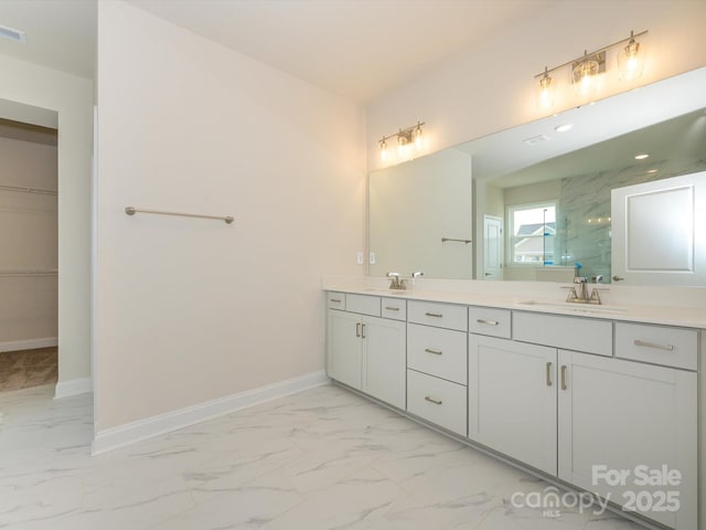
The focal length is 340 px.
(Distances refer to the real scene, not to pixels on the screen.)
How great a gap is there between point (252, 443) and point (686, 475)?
197cm

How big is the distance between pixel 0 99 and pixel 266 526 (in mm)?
3417

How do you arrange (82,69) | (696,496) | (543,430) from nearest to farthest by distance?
(696,496), (543,430), (82,69)

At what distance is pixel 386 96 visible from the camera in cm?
308

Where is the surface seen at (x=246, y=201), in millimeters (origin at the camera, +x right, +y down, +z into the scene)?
(-781, -466, 2518)

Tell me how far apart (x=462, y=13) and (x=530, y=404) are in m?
2.25

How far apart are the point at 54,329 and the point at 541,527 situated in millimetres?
5508

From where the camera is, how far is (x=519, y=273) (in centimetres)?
221

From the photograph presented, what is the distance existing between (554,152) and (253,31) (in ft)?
6.75

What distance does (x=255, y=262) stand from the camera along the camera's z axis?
257cm

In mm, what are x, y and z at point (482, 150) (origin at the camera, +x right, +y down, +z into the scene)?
(903, -796, 2391)

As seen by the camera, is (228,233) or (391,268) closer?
(228,233)

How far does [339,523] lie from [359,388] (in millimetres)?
1253

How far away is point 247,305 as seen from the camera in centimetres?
253

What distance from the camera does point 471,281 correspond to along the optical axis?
246 centimetres

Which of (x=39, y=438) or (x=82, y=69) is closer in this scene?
(x=39, y=438)

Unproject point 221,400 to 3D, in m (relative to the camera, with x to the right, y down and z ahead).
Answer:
(-0.92, 0.94, 2.38)

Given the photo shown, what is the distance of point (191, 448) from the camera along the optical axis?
1.95m

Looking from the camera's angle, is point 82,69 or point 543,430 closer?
point 543,430

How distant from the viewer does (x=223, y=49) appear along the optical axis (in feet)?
7.86

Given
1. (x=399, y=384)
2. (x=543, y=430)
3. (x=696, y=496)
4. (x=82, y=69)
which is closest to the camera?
(x=696, y=496)

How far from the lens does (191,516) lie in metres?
1.42

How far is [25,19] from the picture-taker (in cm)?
213
